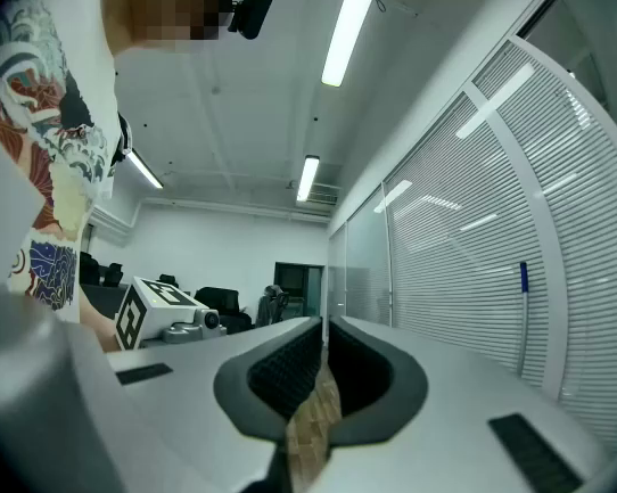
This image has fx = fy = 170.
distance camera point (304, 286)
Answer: around 433.4 cm
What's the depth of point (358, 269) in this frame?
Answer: around 233.7 cm
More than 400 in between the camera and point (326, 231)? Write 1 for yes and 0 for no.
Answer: 0
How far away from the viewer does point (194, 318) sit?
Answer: around 16.8 cm
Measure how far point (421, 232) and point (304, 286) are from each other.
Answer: around 350.2 cm
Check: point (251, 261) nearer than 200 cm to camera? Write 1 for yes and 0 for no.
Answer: 0
